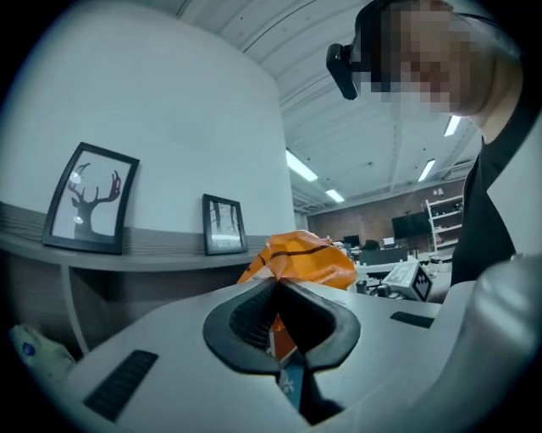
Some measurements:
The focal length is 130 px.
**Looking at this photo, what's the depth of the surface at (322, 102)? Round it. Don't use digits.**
One hundred twenty-three centimetres

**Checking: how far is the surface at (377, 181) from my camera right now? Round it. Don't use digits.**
Three hundred sixteen centimetres

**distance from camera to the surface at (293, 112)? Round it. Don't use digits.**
One hundred forty-one centimetres

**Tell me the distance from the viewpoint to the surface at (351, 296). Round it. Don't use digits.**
Seven centimetres

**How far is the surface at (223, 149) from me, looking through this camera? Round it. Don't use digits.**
Thirty-eight centimetres

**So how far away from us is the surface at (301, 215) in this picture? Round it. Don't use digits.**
Four hundred ninety-eight centimetres

